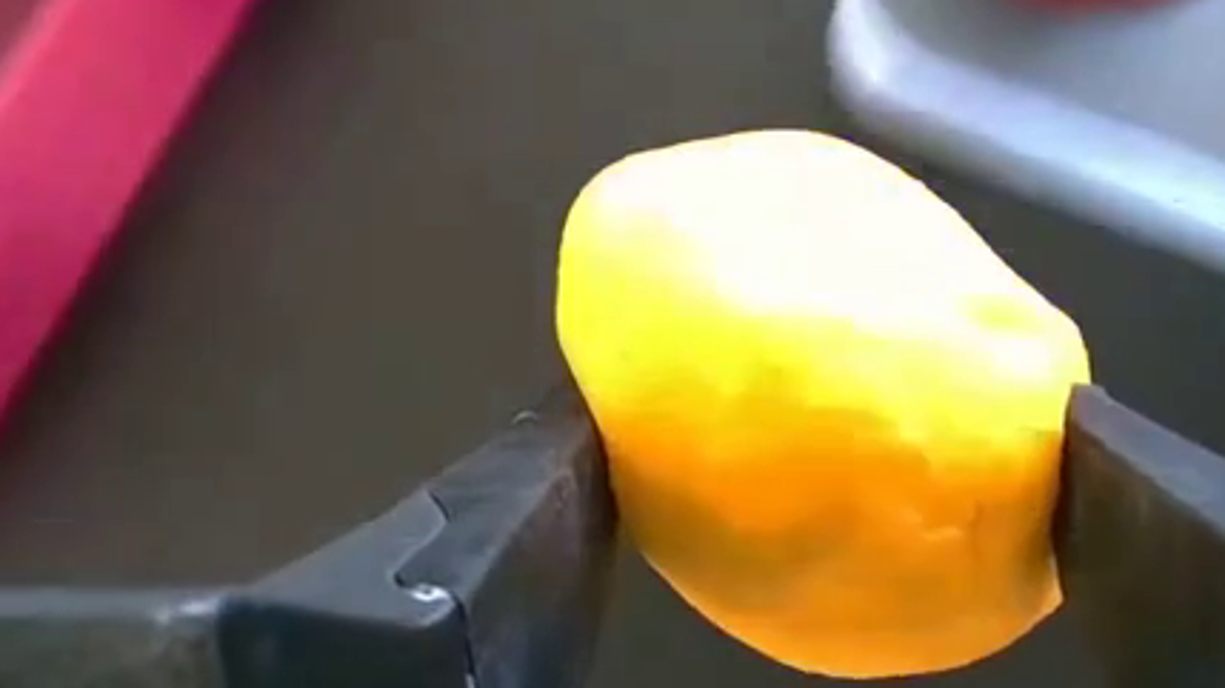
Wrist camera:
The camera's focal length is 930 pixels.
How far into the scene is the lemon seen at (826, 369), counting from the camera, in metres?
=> 0.087
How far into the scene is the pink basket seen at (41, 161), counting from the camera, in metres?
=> 0.192
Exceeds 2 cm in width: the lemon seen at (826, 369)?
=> Yes
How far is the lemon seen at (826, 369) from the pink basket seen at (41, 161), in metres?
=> 0.189
